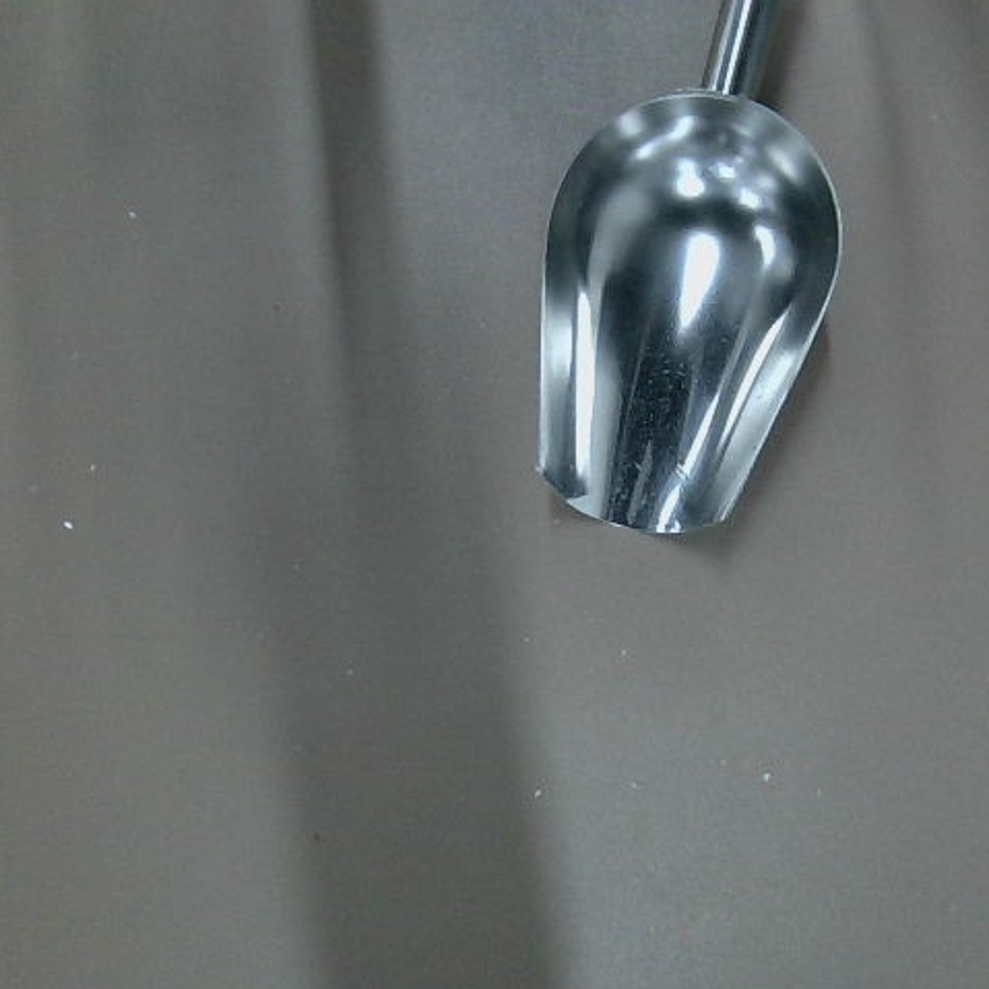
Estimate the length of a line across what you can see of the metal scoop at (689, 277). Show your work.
Actual size ~ 16.2 cm
Opposite edges: (669, 530), (708, 59)
Size in pixels = sqrt((708 - 669)**2 + (530 - 59)**2) = 473 px
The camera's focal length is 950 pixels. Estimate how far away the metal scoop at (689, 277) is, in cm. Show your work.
Depth = focal length * actual size / size in pixels = 950 * 16.2 / 473 = 32.5 cm
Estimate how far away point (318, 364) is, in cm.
35.8
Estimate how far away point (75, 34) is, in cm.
36.2
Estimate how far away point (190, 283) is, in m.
0.36
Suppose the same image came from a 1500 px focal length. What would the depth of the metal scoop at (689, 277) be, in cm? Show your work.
Depth = focal length * actual size / size in pixels = 1500 * 16.2 / 473 = 51.4 cm
